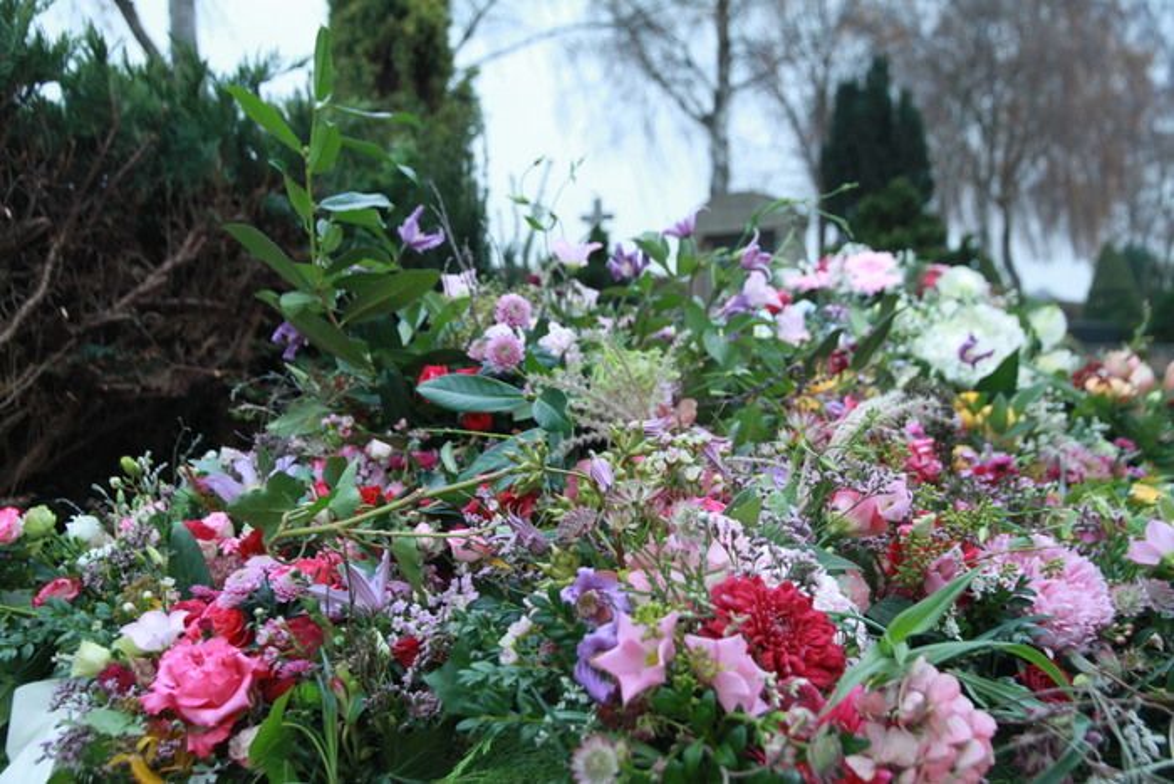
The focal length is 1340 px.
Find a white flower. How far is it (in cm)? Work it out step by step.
Position in the image: (968, 343)
Endpoints: (914, 355), (1022, 329)
Size in the image = √((1022 - 914)² + (355 - 329)²) = 111 px
Real size ≈ 13.9 cm
Distance from the camera = focal length · real size / size in the image = 1340 · 13.9 / 111 = 167.8 cm
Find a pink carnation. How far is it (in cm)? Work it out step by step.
Position in the image: (1060, 590)
Endpoints: (1005, 534), (1097, 632)
Size in the image = √((1097 - 1005)² + (632 - 534)²) = 134 px
Real size ≈ 9.4 cm
Distance from the camera = focal length · real size / size in the image = 1340 · 9.4 / 134 = 94.0 cm
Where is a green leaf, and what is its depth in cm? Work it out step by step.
Position in the image: (472, 393)
Endpoints: (416, 388), (525, 398)
Size in the image = √((525 - 416)² + (398 - 388)²) = 109 px
Real size ≈ 8.9 cm
Distance from the camera = focal length · real size / size in the image = 1340 · 8.9 / 109 = 109.4 cm
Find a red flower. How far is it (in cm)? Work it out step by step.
Position in the image: (779, 628)
Endpoints: (713, 588), (842, 670)
Size in the image = √((842 - 713)² + (670 - 588)²) = 153 px
Real size ≈ 9.0 cm
Distance from the camera = focal length · real size / size in the image = 1340 · 9.0 / 153 = 78.8 cm
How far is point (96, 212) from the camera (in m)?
1.401
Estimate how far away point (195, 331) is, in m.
1.511
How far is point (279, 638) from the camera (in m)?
0.892
